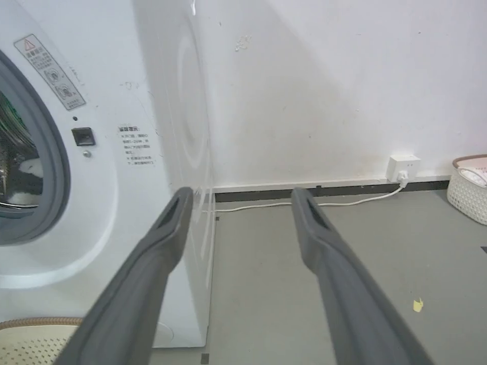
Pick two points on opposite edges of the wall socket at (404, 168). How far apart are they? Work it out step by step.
Actual size ≈ 11.5 cm
Edges: (387, 168), (418, 168)
Size in the image = 418 − 387 = 31 px
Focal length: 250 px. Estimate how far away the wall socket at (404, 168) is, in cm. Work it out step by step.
Depth = focal length × actual size / size in the image = 250 × 11.5 / 31 = 92.7 cm
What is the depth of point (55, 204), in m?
0.350
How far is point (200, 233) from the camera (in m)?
0.514
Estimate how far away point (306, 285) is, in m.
0.656
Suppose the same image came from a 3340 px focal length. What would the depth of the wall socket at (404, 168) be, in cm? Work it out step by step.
Depth = focal length × actual size / size in the image = 3340 × 11.5 / 31 = 1239.0 cm
